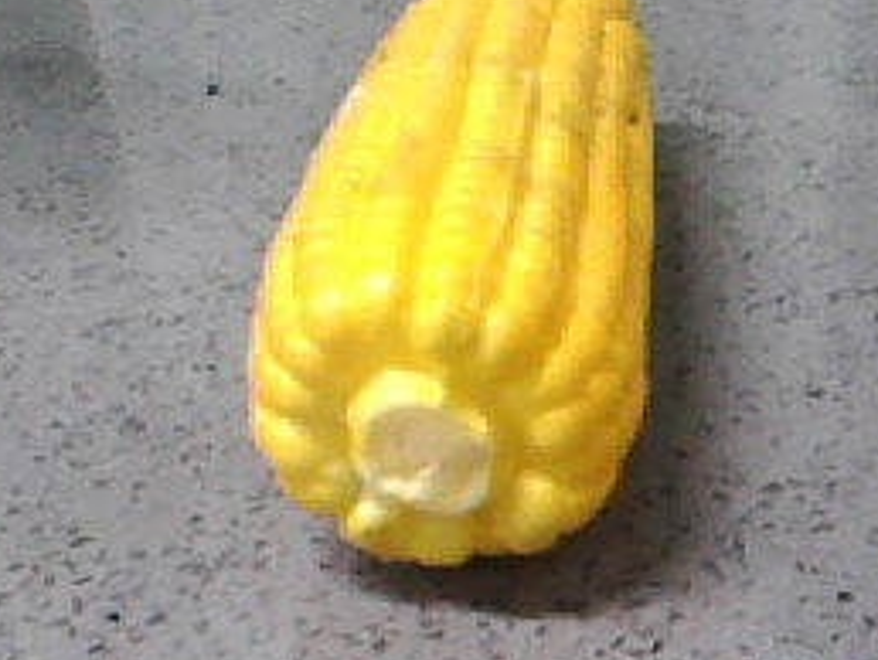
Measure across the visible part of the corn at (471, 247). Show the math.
Physical size ≈ 5.1 cm
Opposite edges: (272, 243), (650, 252)
Size in the image = √((650 - 272)² + (252 - 243)²) = 378 px
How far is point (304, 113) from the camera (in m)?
0.351
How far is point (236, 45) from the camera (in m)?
0.383
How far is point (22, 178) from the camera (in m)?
0.328
